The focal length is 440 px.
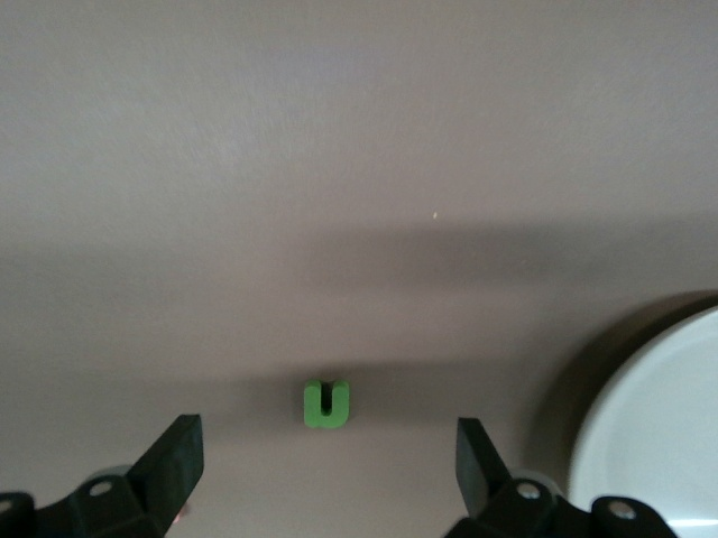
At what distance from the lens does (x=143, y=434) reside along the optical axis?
0.238 meters

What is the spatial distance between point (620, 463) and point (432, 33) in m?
0.237

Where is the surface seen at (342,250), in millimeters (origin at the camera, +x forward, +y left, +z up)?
(217, 10, 10)

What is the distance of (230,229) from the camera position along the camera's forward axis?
216 mm

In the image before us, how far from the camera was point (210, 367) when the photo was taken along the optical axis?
230 mm

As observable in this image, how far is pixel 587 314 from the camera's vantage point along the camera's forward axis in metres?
0.221

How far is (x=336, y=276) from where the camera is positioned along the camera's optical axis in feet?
0.721

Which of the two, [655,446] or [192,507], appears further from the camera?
[192,507]

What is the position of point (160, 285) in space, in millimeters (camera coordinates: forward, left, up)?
(222, 103, -7)

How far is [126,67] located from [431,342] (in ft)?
0.655

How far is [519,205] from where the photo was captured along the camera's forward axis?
212 mm

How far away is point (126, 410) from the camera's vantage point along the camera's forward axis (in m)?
0.235

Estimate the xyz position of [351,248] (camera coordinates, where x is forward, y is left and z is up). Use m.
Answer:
(0.217, 0.005, 0.011)

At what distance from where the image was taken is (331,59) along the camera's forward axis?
7.90 inches

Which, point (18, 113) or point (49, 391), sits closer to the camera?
point (18, 113)

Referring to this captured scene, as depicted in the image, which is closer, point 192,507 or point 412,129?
point 412,129

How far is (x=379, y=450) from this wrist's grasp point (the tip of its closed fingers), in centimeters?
8.6

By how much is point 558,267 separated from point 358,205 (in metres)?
0.105

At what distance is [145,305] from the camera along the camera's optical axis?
0.224m

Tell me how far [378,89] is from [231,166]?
0.260 ft

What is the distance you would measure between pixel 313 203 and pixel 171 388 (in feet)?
0.414

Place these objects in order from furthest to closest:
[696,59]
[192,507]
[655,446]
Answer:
[192,507], [655,446], [696,59]

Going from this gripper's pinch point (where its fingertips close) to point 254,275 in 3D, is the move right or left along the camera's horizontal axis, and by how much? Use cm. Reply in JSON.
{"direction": "left", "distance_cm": 4.4}

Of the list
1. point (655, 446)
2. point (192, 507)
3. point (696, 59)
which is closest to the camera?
point (696, 59)

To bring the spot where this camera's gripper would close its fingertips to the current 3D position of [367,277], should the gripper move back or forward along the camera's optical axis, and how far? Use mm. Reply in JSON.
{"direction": "forward", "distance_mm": 56}

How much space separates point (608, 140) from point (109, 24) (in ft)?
0.790

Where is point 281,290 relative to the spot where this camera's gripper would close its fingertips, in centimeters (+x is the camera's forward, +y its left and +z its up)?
(5.8, 3.0, 4.9)
